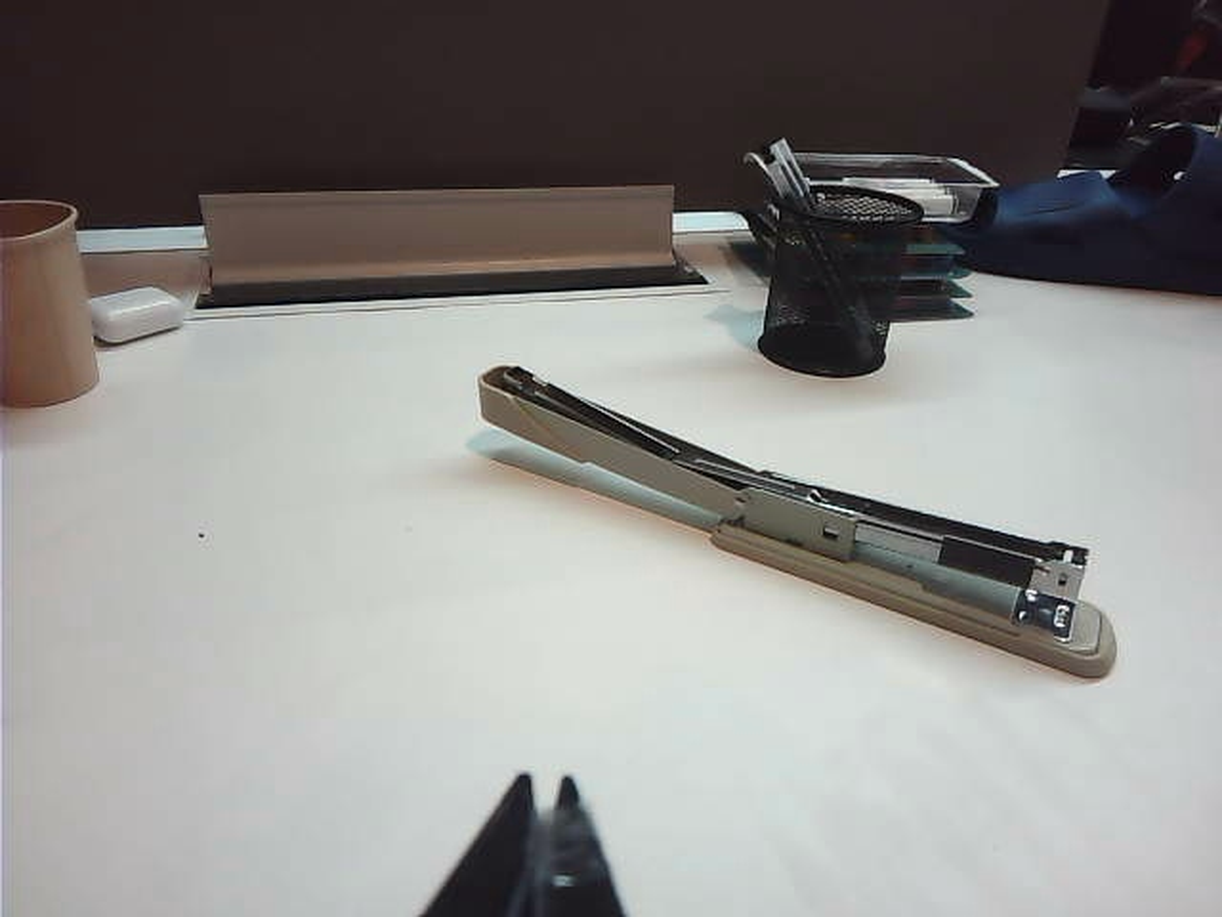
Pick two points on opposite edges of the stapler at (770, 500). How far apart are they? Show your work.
True size ≈ 29.1 cm
Edge pixels: (479, 396), (1110, 623)
Size in the image = √((1110 - 479)² + (623 - 396)²) = 671 px
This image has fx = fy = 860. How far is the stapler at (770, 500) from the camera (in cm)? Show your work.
Depth = focal length × true size / size in the image = 860 × 29.1 / 671 = 37.3 cm
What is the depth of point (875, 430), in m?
0.483
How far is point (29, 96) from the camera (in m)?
0.604
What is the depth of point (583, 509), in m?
0.405
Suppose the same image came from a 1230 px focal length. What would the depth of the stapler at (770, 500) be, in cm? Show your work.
Depth = focal length × true size / size in the image = 1230 × 29.1 / 671 = 53.3 cm
